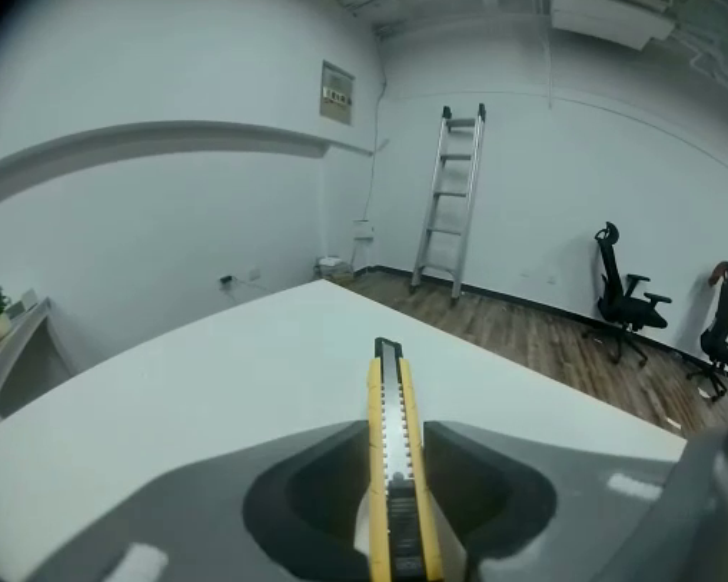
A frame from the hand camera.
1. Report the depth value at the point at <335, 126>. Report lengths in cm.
173.2 centimeters
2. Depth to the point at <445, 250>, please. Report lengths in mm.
2103 millimeters
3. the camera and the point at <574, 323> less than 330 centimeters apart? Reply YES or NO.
YES
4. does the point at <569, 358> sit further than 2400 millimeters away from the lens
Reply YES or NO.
NO
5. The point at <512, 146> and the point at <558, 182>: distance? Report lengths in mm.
521 millimeters
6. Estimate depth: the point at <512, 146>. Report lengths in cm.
149.6 centimeters
